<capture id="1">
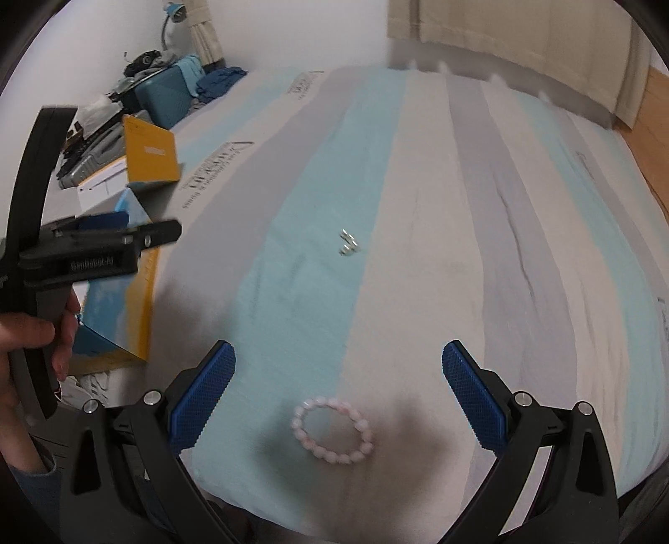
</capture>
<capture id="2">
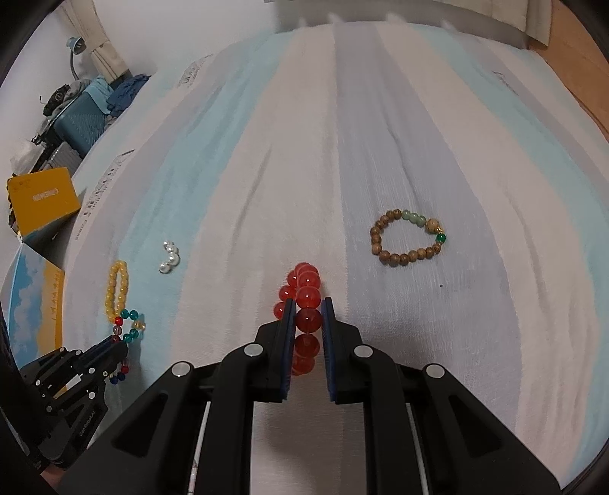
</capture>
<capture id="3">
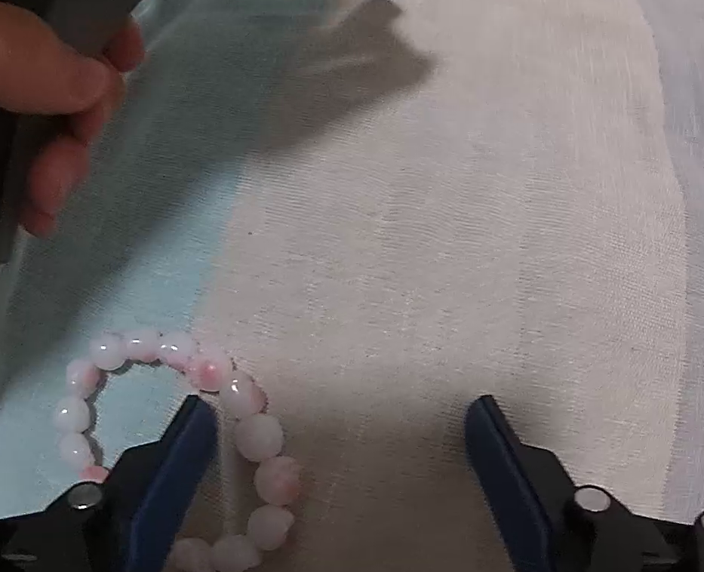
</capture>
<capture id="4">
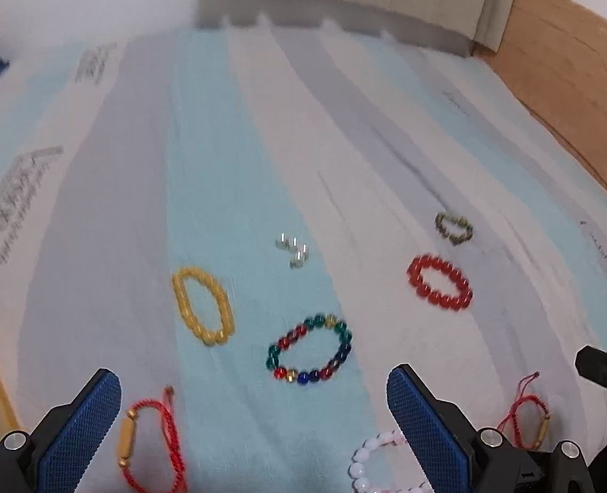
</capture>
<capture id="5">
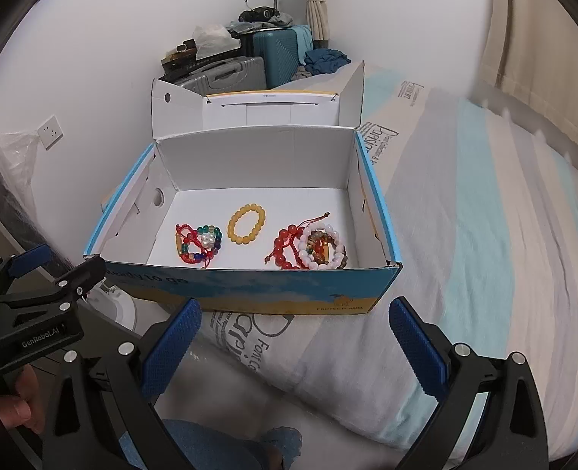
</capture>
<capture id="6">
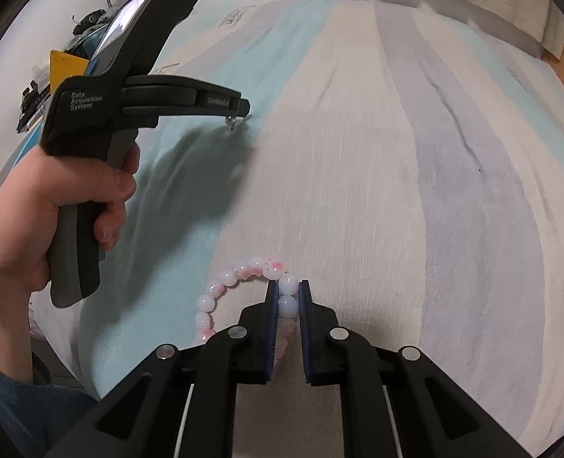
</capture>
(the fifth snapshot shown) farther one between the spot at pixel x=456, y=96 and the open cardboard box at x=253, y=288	The spot at pixel x=456, y=96
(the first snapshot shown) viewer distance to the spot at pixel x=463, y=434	19.0 centimetres
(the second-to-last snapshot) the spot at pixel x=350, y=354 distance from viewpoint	24.0 centimetres
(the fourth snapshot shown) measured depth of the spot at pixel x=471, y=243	38.8 centimetres
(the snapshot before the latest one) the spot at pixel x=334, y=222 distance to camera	35.2 centimetres
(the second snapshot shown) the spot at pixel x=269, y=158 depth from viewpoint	26.3 centimetres
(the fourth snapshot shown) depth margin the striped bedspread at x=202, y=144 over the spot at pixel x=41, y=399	27.1 centimetres
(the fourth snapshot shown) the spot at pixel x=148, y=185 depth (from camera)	36.2 centimetres
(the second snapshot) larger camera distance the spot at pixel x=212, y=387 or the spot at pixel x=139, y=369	The spot at pixel x=139, y=369
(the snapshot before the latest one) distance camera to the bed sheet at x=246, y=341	27.4 centimetres
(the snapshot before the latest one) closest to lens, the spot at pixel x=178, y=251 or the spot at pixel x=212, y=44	The spot at pixel x=178, y=251
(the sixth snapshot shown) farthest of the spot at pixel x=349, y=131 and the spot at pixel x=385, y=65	The spot at pixel x=385, y=65
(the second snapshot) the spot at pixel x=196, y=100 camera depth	45.0 centimetres
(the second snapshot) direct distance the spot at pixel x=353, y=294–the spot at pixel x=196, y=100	58.5 centimetres
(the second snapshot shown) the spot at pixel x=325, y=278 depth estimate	17.7 centimetres
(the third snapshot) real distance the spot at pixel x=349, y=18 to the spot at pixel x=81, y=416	18.0 centimetres
